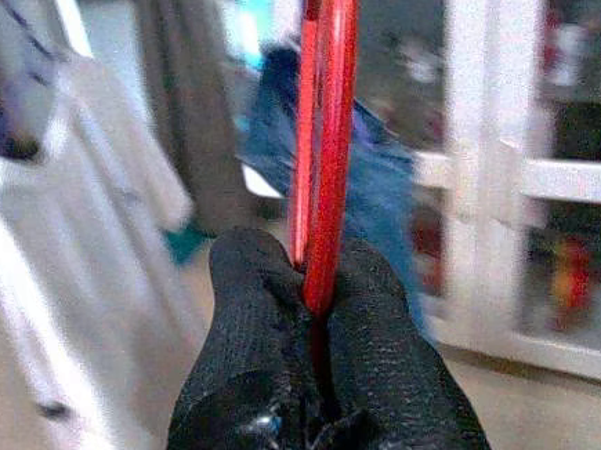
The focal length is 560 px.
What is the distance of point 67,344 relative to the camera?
1.609 feet

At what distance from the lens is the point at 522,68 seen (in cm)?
87.0

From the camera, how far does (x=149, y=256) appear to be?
0.645m

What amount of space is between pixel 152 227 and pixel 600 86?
27.91 inches

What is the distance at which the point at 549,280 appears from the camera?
1089mm

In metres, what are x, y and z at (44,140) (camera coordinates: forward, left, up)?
(0.517, 0.249, 0.082)

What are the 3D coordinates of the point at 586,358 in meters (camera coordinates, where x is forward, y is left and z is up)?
(1.069, -0.524, -0.246)

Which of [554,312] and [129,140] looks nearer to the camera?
[129,140]

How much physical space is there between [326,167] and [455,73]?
90.0cm

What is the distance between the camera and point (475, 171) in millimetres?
965

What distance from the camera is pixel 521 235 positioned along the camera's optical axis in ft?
3.286

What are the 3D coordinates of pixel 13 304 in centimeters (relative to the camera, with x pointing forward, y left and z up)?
(47.8, 25.8, -7.2)

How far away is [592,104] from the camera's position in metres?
0.896

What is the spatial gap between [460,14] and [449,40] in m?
0.042

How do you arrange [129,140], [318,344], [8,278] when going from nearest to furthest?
[318,344] < [8,278] < [129,140]

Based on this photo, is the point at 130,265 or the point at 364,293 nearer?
the point at 364,293

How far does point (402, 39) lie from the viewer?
0.972 metres

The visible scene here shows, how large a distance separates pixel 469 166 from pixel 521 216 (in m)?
0.128

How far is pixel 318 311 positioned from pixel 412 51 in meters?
0.985

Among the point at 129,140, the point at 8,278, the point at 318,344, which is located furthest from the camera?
the point at 129,140

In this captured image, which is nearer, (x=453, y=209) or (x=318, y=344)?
(x=318, y=344)

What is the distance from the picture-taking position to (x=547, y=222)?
101.3 centimetres

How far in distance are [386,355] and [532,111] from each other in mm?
925
